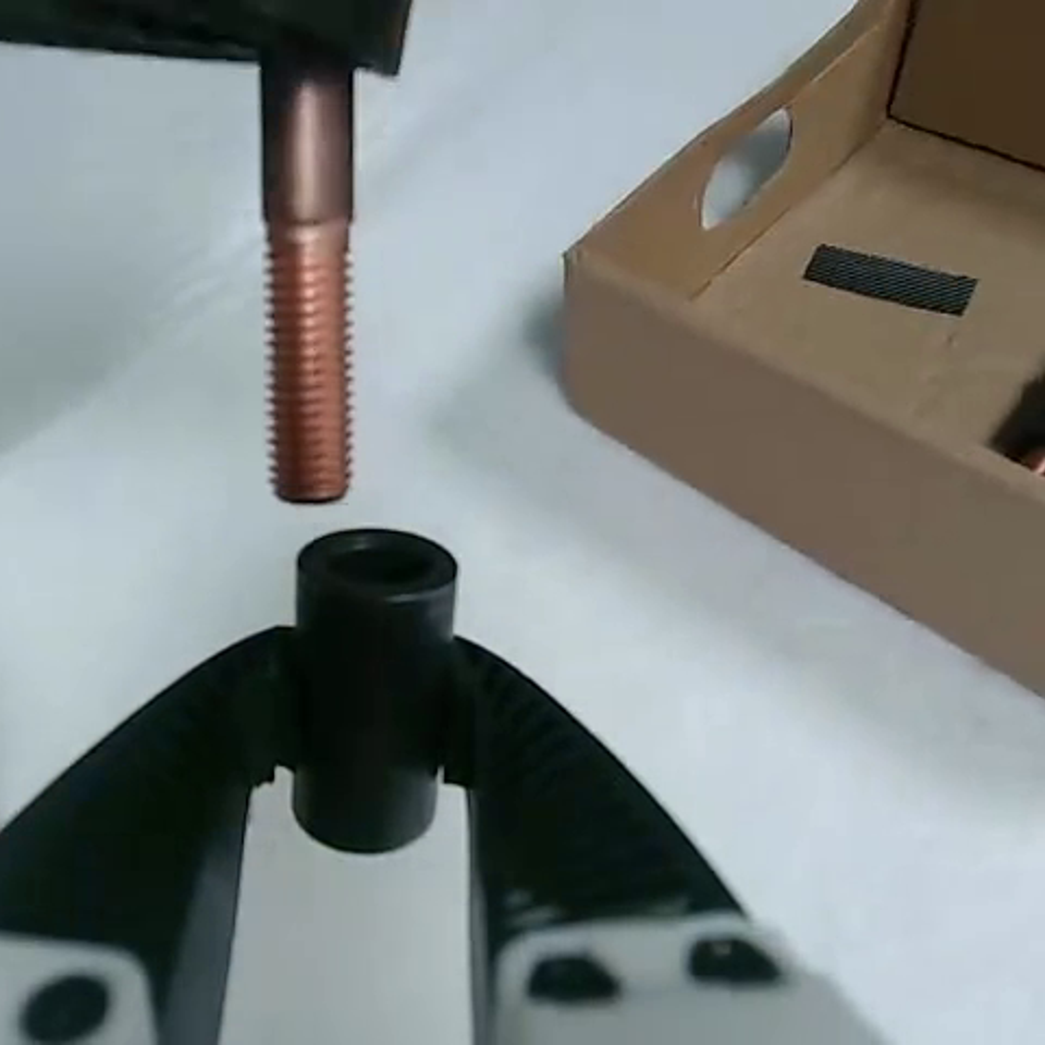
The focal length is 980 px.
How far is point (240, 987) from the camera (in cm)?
23.7
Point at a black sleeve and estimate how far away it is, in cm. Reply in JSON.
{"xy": [373, 686], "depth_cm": 12.7}
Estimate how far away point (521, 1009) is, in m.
0.074
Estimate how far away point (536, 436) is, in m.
0.317
